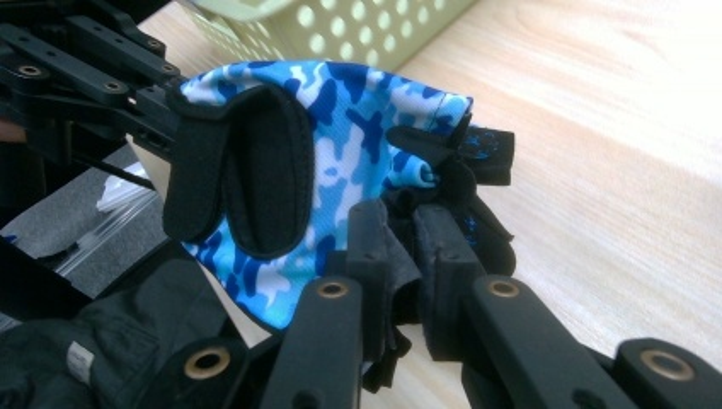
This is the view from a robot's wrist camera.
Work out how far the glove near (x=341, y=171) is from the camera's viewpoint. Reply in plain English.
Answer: Close to 12.7 cm.
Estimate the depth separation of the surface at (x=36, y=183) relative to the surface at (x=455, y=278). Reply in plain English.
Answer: About 13.5 cm further away.
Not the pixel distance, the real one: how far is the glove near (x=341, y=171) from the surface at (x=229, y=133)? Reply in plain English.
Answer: roughly 4.2 cm
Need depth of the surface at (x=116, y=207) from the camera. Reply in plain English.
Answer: Around 125.2 cm.
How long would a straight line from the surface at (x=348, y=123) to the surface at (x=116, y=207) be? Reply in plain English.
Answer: My estimate is 140.3 cm.
